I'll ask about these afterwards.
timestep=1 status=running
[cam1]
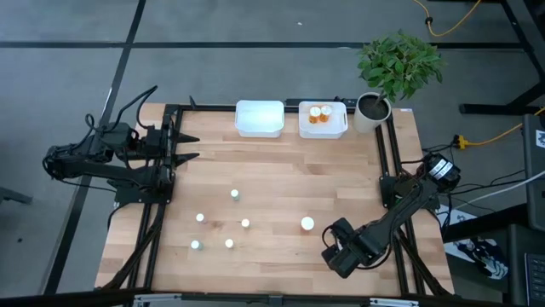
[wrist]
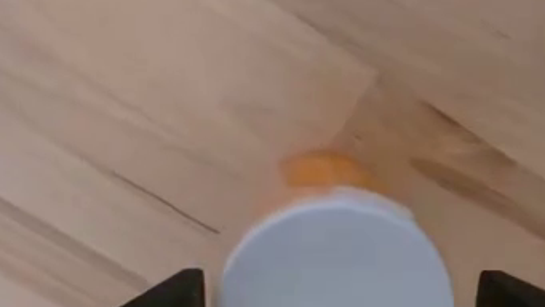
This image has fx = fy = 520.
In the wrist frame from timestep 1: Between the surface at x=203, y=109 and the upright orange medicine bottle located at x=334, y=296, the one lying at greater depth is the surface at x=203, y=109.
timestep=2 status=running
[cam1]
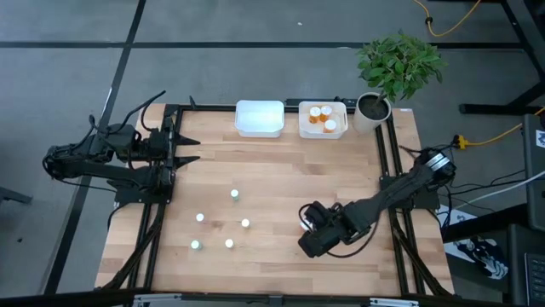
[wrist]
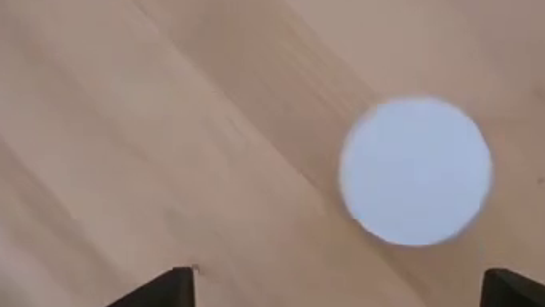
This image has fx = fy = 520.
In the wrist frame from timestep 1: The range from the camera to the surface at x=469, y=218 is 15.5 cm.
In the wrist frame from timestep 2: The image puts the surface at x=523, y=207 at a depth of 20.7 cm.
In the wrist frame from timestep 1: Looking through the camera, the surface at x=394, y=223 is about 8.9 cm away.
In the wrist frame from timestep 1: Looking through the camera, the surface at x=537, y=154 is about 15.0 cm away.
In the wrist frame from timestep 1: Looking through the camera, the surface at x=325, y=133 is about 15.4 cm away.
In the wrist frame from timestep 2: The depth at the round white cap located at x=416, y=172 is 15.2 cm.
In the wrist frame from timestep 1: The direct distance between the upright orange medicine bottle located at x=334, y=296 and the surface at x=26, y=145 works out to 11.4 cm.
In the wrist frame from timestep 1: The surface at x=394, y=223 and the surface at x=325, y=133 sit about 6.7 cm from each other.
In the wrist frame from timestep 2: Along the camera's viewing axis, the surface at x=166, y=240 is 24.2 cm out.
